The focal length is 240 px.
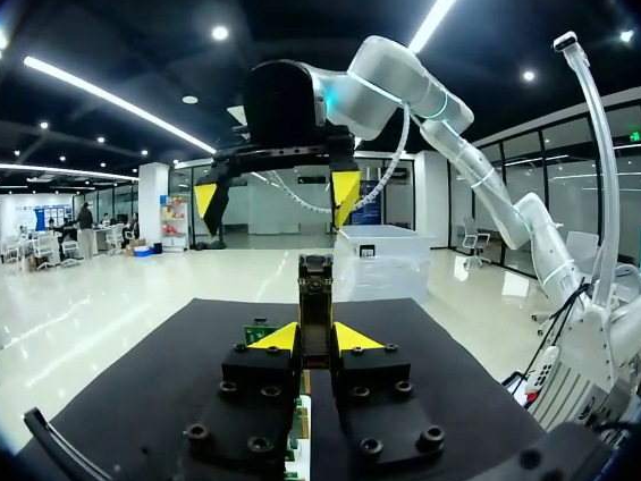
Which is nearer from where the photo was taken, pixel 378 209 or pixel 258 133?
pixel 258 133

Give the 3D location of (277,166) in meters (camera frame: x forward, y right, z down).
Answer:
(0.224, -0.042, -0.073)

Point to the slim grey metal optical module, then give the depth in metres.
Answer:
(314, 289), 0.108 metres

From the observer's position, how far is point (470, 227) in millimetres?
4350

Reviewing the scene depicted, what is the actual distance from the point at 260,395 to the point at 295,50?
278.3cm

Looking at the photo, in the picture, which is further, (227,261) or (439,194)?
(439,194)

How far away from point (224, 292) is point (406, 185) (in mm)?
4870

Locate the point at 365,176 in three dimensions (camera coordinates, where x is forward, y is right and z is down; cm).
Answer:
(517.0, 101.8, -143.8)

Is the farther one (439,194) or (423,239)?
(439,194)

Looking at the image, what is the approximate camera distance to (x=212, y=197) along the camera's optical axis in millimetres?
167

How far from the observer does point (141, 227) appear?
483.5cm

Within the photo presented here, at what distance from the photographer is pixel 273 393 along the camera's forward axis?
0.065 metres

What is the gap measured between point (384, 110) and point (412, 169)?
5.921 m

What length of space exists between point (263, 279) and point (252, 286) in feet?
1.100

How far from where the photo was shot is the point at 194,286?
3008mm

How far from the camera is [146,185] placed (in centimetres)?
482.7

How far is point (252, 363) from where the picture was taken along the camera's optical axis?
0.232 feet

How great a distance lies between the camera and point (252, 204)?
18.619 feet
